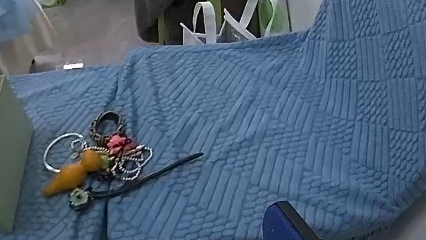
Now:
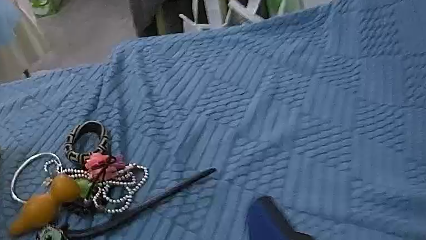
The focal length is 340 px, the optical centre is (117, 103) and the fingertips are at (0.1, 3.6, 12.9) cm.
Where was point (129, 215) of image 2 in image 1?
[138, 182]
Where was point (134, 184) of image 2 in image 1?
[142, 160]
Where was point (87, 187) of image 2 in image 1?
[108, 160]
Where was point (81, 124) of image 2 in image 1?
[102, 113]
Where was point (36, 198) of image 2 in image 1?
[68, 167]
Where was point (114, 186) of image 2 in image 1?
[127, 161]
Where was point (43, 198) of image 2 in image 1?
[74, 167]
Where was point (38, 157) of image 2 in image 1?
[66, 136]
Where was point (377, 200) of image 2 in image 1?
[322, 187]
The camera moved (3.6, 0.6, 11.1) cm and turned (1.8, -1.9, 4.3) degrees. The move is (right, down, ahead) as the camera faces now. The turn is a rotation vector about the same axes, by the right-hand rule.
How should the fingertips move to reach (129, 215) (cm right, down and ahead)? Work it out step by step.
Same point in image 1: (138, 182)
Lens distortion: small
With the camera's turn undone = (138, 182) rotated by (-1.8, 1.9, -4.3) degrees = (156, 191)
Parallax in x = 156 - 129 = 27 px
Pixels from centre = 156 - 117 = 39 px
Depth = (focal length · move right - pixels from centre · move ahead) / parallax = (340 · 3.6 - 39 · 11.1) / 27 = (1224 - 432.9) / 27 = 791.1 / 27 = 29.3 cm
Right of the camera ≈ 1.1 cm
Down from the camera ≈ 10.0 cm
Offset = (right, down, depth) - fingertips = (1.1, 10.0, 29.3) - (0.1, 3.6, 12.9) = (1.0, 6.4, 16.4) cm
Would the fingertips close on that exact spot? no
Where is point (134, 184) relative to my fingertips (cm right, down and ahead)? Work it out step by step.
Same point in image 1: (142, 160)
Lens distortion: small
With the camera's turn undone = (142, 160) rotated by (-1.8, 1.9, -4.3) degrees = (158, 169)
Parallax in x = 158 - 134 = 24 px
Pixels from centre = 158 - 117 = 41 px
Depth = (focal length · move right - pixels from centre · move ahead) / parallax = (340 · 3.6 - 41 · 11.1) / 24 = (1224 - 455.1) / 24 = 768.9 / 24 = 32.0 cm
Right of the camera = (x - centre x) · depth / focal length = (134 - 117) · 32.0 / 340 = 1.6 cm
Down from the camera = (y - centre y) · depth / focal length = (184 - 103) · 32.0 / 340 = 7.6 cm
Offset = (right, down, depth) - fingertips = (1.6, 7.6, 32.0) - (0.1, 3.6, 12.9) = (1.5, 4.0, 19.1) cm
Would the fingertips close on that exact spot? no
